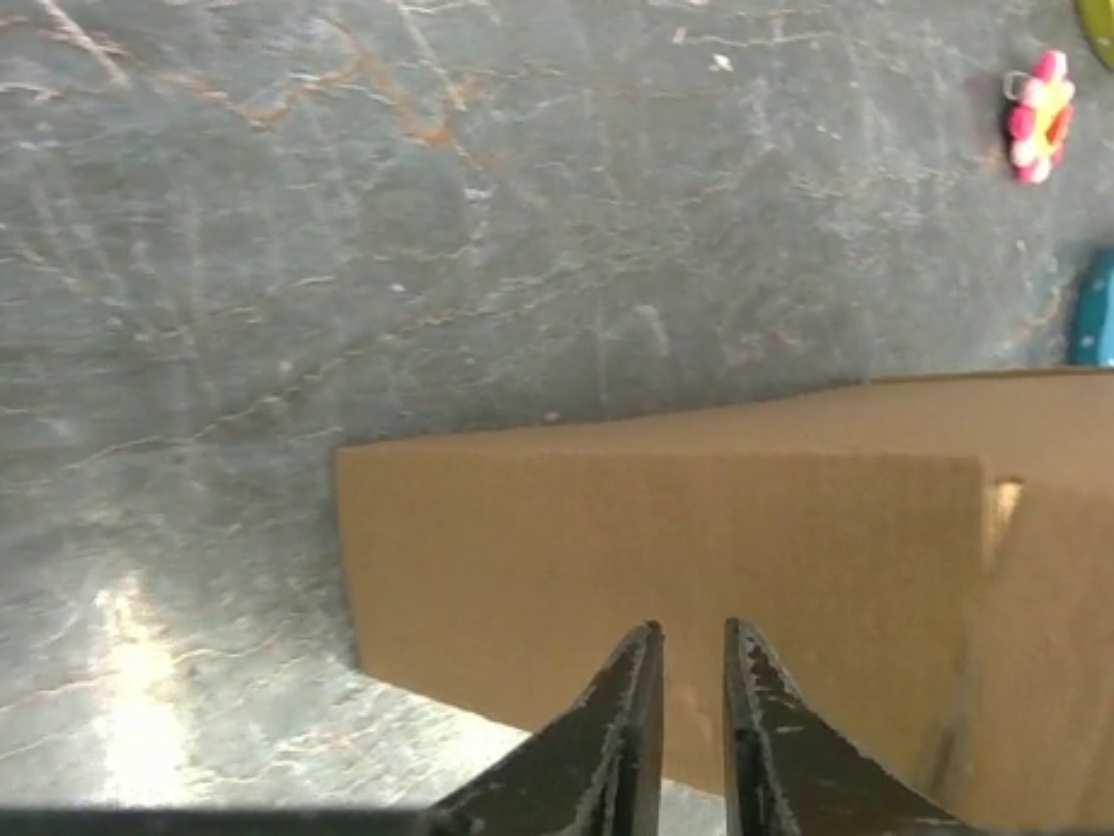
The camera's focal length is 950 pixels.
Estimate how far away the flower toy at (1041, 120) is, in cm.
51.6
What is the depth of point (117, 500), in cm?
20.9
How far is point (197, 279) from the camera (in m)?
0.220
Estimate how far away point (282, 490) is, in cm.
23.7
